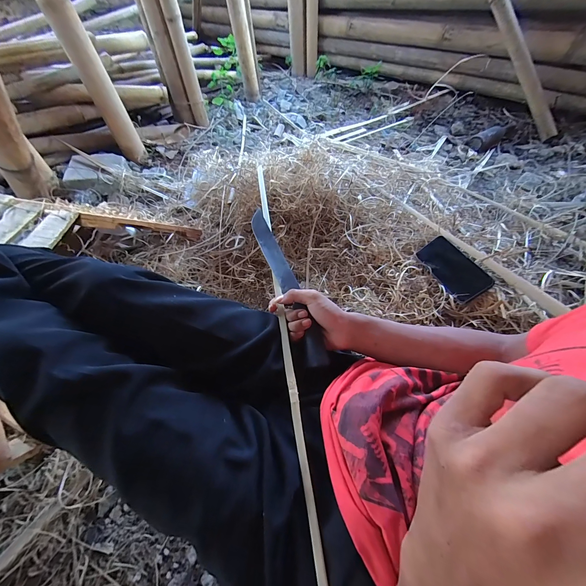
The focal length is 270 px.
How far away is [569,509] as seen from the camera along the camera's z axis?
0.071 m

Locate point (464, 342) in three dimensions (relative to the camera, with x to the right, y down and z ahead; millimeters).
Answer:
(240, 69, 377)

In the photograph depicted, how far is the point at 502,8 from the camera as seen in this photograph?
4.177ft

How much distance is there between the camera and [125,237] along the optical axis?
851 mm

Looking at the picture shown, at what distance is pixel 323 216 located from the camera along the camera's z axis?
0.837 metres

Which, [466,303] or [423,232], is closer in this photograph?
[466,303]

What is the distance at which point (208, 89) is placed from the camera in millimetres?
1625

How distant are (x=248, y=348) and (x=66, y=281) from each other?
25.6cm

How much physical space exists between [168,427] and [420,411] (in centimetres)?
29.3

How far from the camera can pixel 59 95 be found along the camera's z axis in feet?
3.698

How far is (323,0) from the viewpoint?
1803 millimetres

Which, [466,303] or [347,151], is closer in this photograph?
[466,303]

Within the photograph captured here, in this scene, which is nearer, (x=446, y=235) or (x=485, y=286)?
(x=485, y=286)

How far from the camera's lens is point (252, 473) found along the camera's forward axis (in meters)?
0.291

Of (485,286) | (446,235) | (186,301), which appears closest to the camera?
(186,301)

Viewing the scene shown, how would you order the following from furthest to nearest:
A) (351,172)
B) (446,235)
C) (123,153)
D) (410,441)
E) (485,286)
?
(123,153) > (351,172) > (446,235) > (485,286) > (410,441)

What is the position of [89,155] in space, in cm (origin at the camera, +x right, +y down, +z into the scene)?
(-84.9, -57.5, 112.3)

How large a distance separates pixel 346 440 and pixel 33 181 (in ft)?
3.540

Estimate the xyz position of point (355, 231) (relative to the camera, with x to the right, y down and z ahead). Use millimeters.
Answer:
(178, -175, 761)

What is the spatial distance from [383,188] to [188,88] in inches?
48.05

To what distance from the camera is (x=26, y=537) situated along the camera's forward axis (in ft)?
1.571

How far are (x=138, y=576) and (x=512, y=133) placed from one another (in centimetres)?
213.9

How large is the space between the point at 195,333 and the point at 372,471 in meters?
0.260
